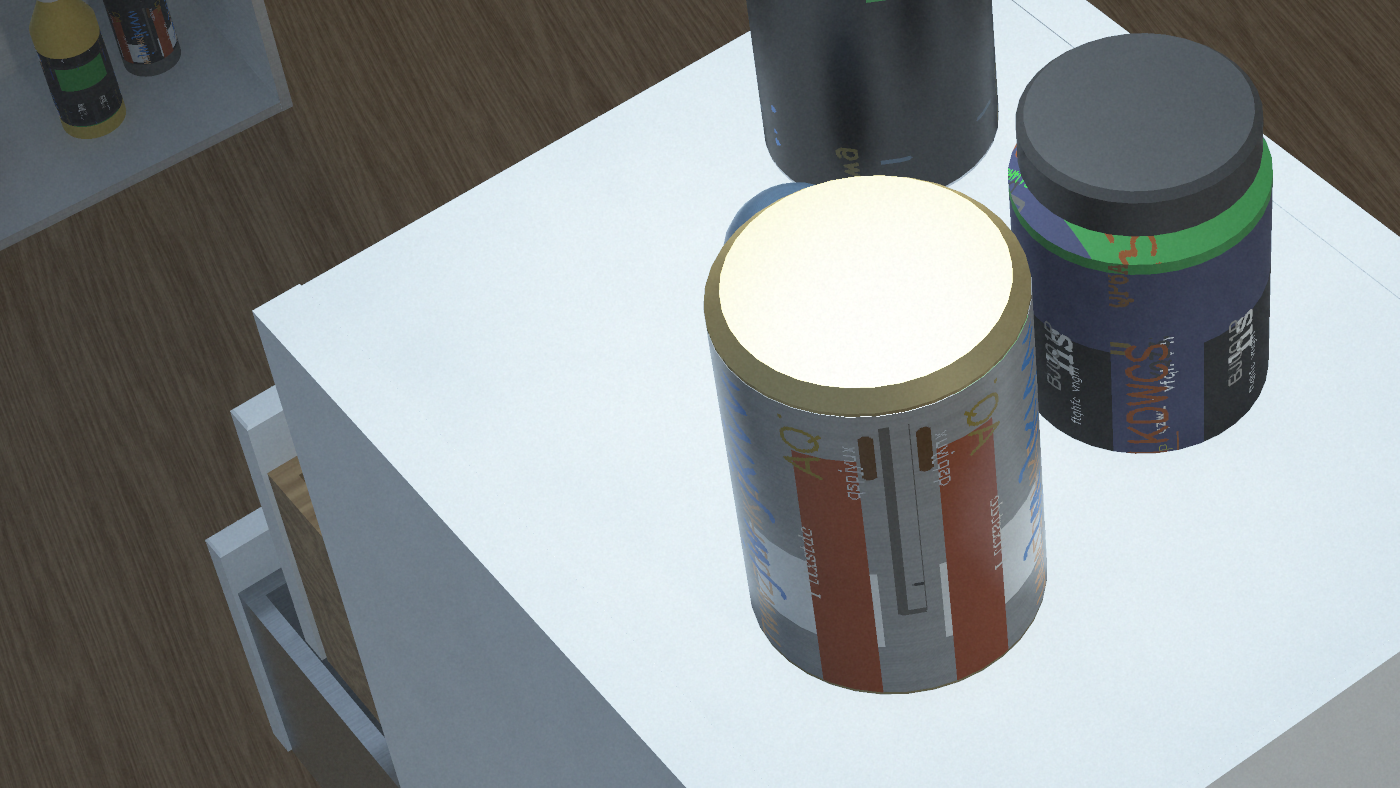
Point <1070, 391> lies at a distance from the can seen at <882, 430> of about 0.116 meters.
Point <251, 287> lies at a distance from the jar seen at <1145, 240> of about 2.083 meters.
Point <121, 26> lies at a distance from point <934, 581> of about 2.287 meters.
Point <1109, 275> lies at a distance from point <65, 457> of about 2.010 meters.
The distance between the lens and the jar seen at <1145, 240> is 0.776 meters.
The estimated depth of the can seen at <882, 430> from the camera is 0.717 meters.
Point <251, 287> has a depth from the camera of 2.800 meters.
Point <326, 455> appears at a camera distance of 0.919 meters.
